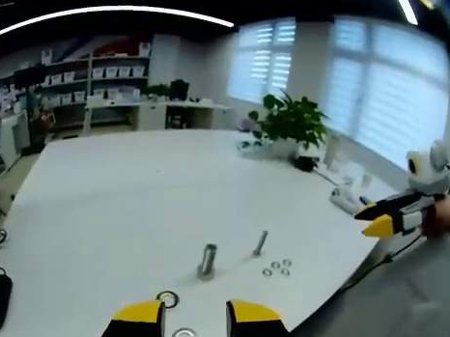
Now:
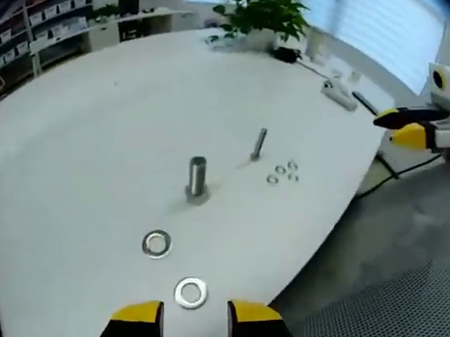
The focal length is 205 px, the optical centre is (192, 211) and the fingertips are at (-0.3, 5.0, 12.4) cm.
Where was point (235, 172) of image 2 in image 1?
[238, 262]
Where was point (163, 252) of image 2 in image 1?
[171, 307]
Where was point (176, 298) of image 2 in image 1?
out of view
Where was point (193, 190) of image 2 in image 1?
[203, 269]
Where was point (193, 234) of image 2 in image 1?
[198, 301]
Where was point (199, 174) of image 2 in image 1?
[210, 257]
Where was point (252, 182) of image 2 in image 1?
[251, 272]
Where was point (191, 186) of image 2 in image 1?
[203, 266]
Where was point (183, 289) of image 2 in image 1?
[179, 336]
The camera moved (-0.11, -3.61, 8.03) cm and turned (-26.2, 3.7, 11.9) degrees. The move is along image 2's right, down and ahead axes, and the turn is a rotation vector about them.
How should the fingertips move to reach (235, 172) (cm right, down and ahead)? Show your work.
In image 1: (238, 262)
Lens distortion: too large to triangulate
Depth ≈ 29.9 cm
Right of the camera = (x - centre x) · depth / focal length = (235 - 192) · 29.9 / 205 = 6.3 cm
Down from the camera = (y - centre y) · depth / focal length = (172 - 211) · 29.9 / 205 = -5.7 cm
Offset = (right, down, depth) - fingertips = (6.3, -5.7, 29.9) - (-0.3, 5.0, 12.4) = (6.6, -10.7, 17.5) cm
If I closed now, would that point be between the fingertips? no
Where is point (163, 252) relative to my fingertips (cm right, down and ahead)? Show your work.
In image 1: (171, 307)
Lens distortion: too large to triangulate
Depth ≈ 23.7 cm
Right of the camera = (x - centre x) · depth / focal length = (163 - 192) · 23.7 / 205 = -3.4 cm
Down from the camera = (y - centre y) · depth / focal length = (252 - 211) · 23.7 / 205 = 4.7 cm
Offset = (right, down, depth) - fingertips = (-3.4, 4.7, 23.7) - (-0.3, 5.0, 12.4) = (-3.1, -0.3, 11.3) cm
If I closed now, would that point be between the fingertips? no
